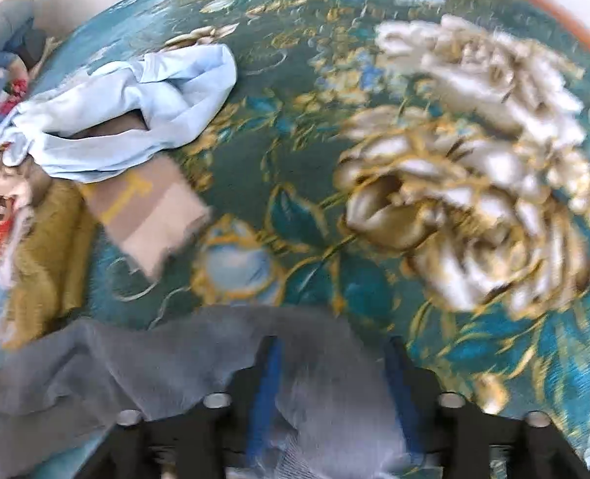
distance camera to the spot at (81, 229): 25 cm.
the spot at (503, 378) distance from viewpoint: 16 cm.
farther from lens, the spot at (372, 98) or the spot at (383, 171): The spot at (372, 98).
sensor-to-spot at (542, 164) distance: 23 cm.
lens-to-spot at (254, 304) distance: 22 cm.
the spot at (317, 268) distance from viewpoint: 22 cm.
3D dist the spot at (542, 164) to the spot at (81, 229): 48 cm.
